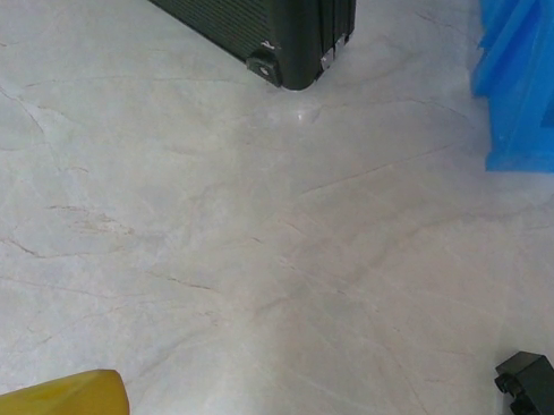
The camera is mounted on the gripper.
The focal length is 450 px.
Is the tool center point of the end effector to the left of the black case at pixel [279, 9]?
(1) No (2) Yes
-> 1
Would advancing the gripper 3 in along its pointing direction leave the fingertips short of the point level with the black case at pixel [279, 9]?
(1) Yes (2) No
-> 1
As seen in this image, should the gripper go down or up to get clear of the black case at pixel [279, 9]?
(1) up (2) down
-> 2
